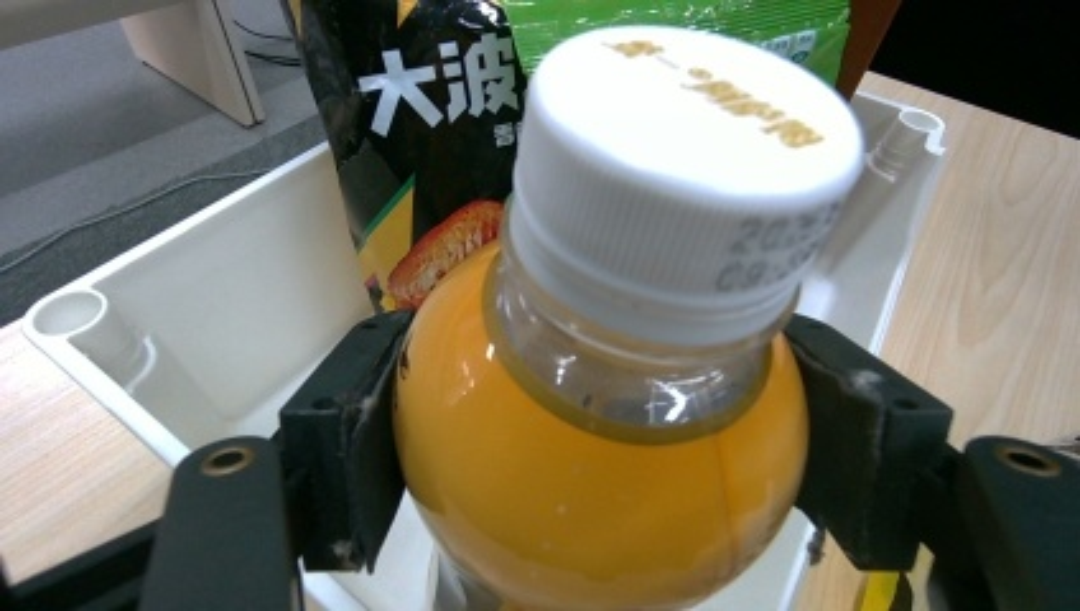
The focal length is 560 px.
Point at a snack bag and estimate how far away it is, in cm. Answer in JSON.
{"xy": [411, 62], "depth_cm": 15.1}
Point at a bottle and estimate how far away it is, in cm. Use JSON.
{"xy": [602, 408], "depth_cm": 6.3}
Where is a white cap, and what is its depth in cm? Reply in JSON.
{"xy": [689, 166], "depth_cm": 4.5}
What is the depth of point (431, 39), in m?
0.150
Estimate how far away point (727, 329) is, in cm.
5.5
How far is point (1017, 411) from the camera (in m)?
0.243
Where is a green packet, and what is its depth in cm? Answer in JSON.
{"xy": [801, 29], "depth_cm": 16.7}
